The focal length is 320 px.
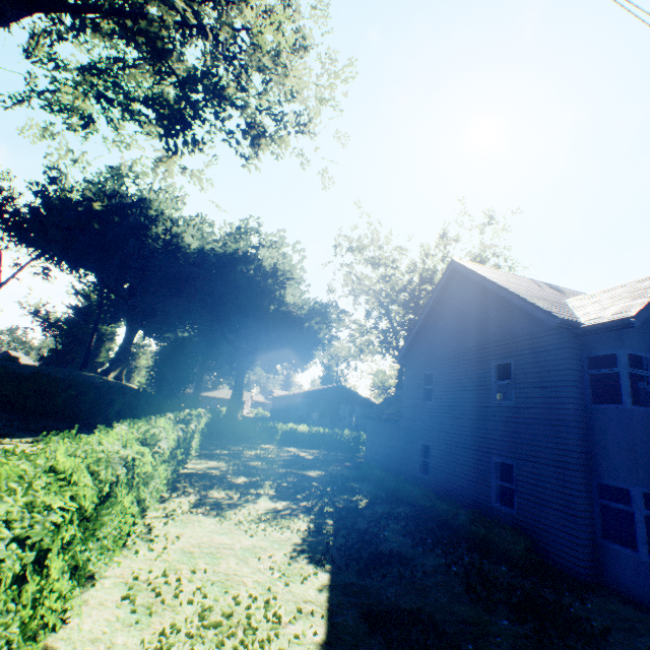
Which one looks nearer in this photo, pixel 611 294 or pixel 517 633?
pixel 517 633

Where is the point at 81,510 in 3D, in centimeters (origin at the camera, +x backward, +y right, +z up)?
(-450, -337, -256)

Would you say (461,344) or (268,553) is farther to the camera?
(461,344)

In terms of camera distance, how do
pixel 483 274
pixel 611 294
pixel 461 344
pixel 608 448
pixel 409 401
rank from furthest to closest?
pixel 409 401 → pixel 461 344 → pixel 483 274 → pixel 611 294 → pixel 608 448

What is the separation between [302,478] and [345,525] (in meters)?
6.55

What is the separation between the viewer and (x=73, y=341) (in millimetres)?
67125

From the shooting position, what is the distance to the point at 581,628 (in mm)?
6215

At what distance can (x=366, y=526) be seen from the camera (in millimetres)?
10430

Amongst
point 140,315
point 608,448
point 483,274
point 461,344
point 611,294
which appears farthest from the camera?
point 140,315

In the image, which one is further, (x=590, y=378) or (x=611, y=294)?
(x=611, y=294)

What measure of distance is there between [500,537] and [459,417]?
202 inches

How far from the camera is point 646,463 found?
27.0 feet

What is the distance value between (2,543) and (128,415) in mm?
27790

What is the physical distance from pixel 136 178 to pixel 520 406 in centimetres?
5088

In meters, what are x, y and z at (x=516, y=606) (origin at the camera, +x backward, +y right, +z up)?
(-6.65, 3.92, -5.77)

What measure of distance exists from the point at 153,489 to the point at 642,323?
14.1 m

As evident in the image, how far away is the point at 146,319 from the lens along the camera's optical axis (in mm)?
43906

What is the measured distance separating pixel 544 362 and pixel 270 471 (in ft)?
44.4

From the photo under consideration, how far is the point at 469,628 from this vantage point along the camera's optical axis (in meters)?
5.78

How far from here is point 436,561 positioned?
8477 millimetres

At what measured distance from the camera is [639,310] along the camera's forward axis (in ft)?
27.9

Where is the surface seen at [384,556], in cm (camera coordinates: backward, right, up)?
(-828, 151, -589)

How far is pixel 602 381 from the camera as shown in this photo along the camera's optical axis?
9.49 m
